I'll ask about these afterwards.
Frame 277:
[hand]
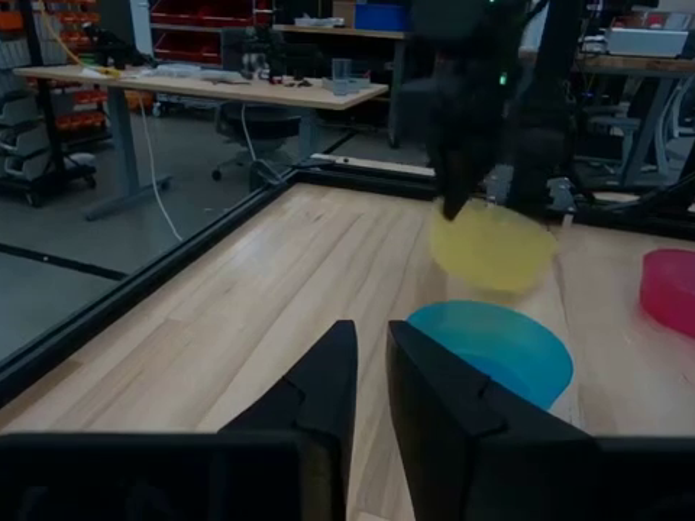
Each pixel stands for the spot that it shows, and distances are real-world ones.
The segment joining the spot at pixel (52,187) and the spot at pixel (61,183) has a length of 0.07m.
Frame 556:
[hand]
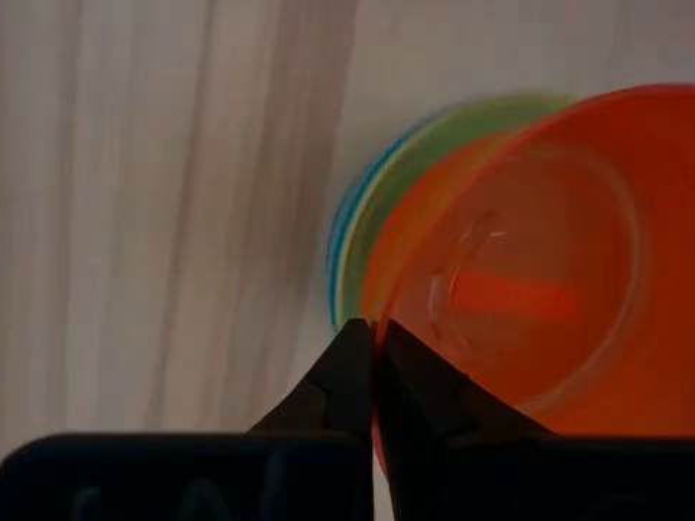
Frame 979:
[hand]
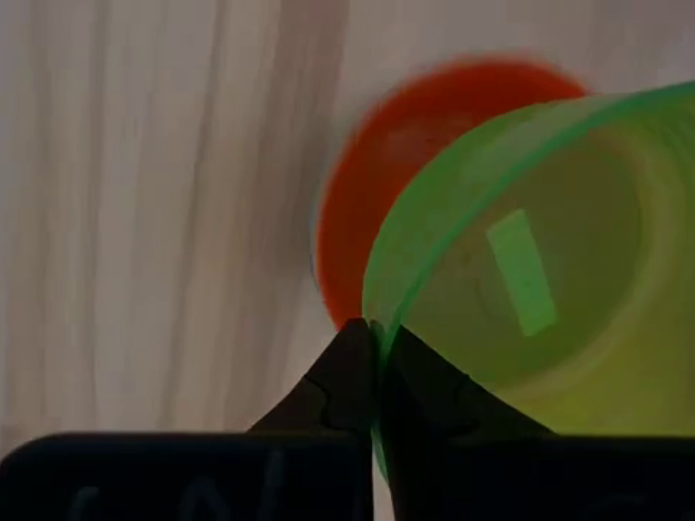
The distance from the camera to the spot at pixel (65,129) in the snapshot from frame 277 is 3.38m.
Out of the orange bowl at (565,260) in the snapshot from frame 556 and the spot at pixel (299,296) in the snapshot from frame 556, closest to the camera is the orange bowl at (565,260) in the snapshot from frame 556.
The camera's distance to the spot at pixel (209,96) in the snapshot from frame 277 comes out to 2.27m.
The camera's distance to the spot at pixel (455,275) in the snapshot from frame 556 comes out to 0.14m.
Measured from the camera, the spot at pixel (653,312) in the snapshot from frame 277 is 0.46m away.
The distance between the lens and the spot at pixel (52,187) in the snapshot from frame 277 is 3.26m.
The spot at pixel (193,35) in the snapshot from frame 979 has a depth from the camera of 0.18m.
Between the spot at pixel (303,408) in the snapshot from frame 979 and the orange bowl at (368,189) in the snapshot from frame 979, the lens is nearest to the spot at pixel (303,408) in the snapshot from frame 979.
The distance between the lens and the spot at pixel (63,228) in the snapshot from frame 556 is 0.16m.
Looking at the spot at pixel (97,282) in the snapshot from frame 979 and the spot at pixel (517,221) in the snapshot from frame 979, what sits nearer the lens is the spot at pixel (517,221) in the snapshot from frame 979.
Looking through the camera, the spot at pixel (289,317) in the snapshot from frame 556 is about 0.18m away.
